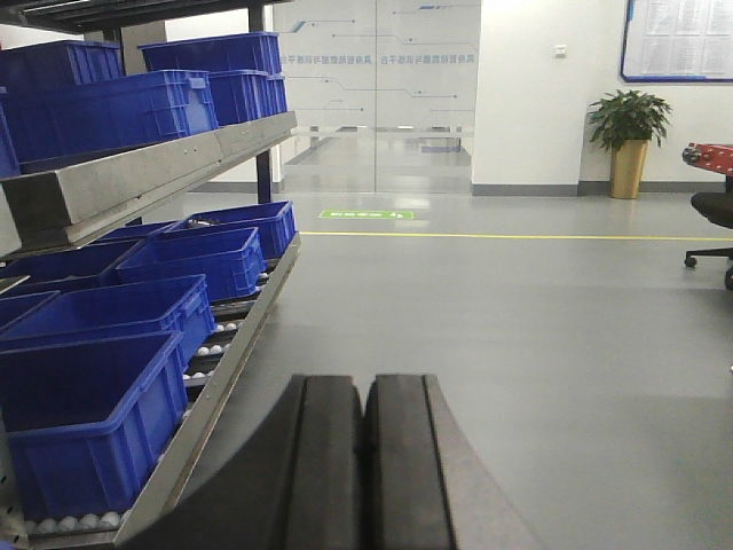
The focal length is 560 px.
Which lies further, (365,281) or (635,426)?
(365,281)

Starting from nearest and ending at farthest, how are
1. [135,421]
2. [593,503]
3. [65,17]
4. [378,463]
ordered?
[378,463], [135,421], [593,503], [65,17]

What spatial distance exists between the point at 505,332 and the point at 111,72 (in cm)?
179.0

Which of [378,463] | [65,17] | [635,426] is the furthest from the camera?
[65,17]

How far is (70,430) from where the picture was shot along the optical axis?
848mm

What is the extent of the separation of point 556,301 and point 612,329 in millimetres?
349

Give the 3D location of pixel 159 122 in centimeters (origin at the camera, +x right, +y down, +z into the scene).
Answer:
(-44.5, -29.5, 128.4)

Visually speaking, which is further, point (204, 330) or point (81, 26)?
point (81, 26)

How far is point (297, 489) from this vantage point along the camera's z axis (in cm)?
8.4

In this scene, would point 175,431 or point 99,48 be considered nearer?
point 175,431

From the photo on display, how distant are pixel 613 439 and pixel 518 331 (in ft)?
2.45

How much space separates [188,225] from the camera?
2.38m

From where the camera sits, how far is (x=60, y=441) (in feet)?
2.79

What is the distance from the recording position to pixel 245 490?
8.4 cm

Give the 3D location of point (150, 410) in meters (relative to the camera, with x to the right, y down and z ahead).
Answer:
(-0.374, 0.292, 1.033)

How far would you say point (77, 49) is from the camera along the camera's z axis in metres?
1.63

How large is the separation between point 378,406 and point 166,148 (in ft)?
3.39

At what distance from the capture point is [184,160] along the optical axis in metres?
1.14

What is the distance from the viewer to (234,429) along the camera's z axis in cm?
171.5

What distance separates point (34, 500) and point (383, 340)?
154.5cm

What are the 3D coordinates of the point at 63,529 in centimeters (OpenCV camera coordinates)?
(-45.1, 43.1, 87.1)

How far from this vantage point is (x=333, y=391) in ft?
0.36

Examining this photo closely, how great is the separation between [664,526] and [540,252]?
229.9cm
